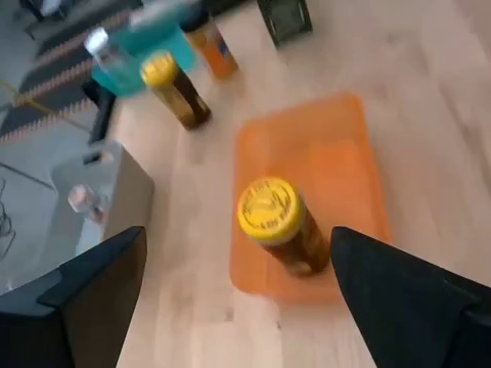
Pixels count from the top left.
Does the yellow-lidded jar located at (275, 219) measure under 0.85 in across?
(A) No
(B) Yes
(A)

The yellow-lidded jar doesn't move. Which way, right or left, does the black lid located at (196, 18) need to travel in the image to reach it?
(A) right
(B) left
(A)

Destination is the black lid. Moving the yellow-lidded jar there: closer to the camera or farther from the camera?
(A) closer
(B) farther
(B)

in the picture, is the black lid down or up relative to the yellow-lidded jar?
(A) up
(B) down
(A)

